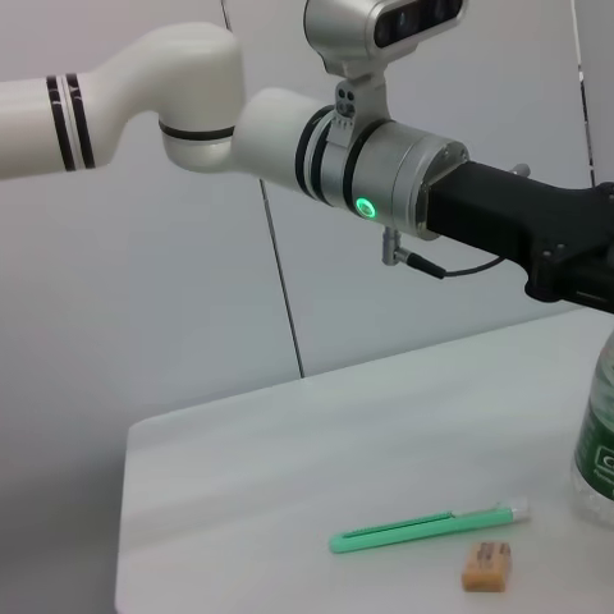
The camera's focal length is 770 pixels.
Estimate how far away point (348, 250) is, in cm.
89.2
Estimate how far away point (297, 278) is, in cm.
88.0
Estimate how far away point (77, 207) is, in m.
0.80
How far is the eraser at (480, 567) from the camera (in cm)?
41.1
